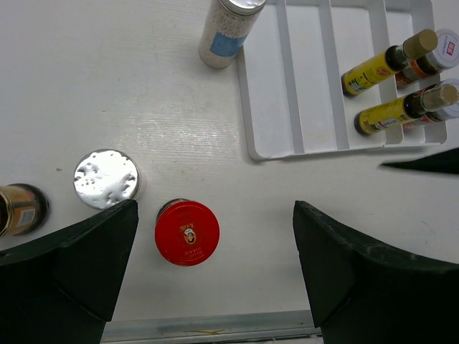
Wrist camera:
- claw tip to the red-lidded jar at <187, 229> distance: 0.145 m
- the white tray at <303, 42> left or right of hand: right
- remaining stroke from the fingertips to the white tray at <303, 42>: 0.396 m
